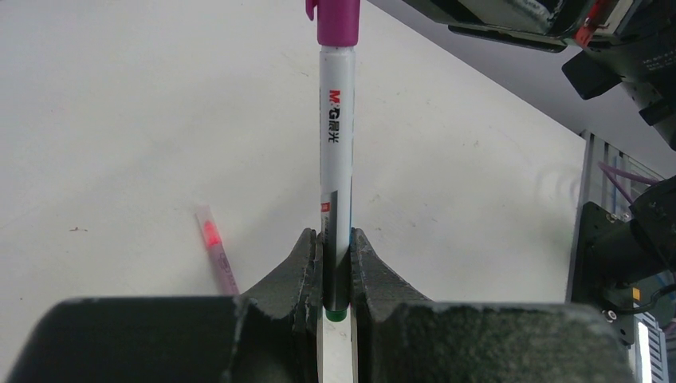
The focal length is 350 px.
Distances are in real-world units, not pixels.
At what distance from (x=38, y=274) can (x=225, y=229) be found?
0.438 feet

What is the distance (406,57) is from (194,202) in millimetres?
427

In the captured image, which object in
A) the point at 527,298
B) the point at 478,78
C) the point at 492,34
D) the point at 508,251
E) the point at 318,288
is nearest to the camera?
the point at 318,288

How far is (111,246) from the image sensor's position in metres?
0.271

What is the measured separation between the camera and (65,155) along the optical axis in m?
0.302

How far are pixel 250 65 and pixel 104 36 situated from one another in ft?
0.544

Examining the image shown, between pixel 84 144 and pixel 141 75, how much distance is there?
0.110 metres

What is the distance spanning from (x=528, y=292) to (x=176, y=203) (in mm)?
370

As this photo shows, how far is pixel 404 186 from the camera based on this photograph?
0.406 metres

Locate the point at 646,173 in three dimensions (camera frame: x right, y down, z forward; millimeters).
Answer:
(544, -37, 611)

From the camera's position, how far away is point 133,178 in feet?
1.013

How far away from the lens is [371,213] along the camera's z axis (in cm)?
36.9

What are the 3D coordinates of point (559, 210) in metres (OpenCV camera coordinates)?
(0.297, 0.022, 0.471)

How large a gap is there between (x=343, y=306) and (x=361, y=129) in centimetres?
33.7

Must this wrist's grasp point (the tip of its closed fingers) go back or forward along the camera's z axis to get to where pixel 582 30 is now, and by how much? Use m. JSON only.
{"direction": "back", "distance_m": 0.052}

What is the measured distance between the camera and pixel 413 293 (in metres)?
0.085

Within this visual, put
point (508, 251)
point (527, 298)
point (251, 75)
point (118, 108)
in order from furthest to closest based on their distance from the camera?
1. point (251, 75)
2. point (508, 251)
3. point (527, 298)
4. point (118, 108)

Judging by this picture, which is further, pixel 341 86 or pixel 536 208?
pixel 536 208

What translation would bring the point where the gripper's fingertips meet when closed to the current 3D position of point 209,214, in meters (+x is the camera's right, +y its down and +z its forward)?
(-0.119, 0.000, 0.162)

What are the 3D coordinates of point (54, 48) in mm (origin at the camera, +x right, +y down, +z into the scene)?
(-308, -156, 365)

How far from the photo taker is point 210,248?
293 millimetres

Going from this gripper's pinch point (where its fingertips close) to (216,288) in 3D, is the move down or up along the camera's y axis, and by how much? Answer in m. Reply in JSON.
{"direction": "down", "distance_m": 0.057}

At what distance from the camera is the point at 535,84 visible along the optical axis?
625 mm

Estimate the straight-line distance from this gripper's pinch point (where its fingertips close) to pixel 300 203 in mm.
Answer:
204

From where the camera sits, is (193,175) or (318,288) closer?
(318,288)

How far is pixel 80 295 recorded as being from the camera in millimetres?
246

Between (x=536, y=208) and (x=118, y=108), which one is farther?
(x=536, y=208)
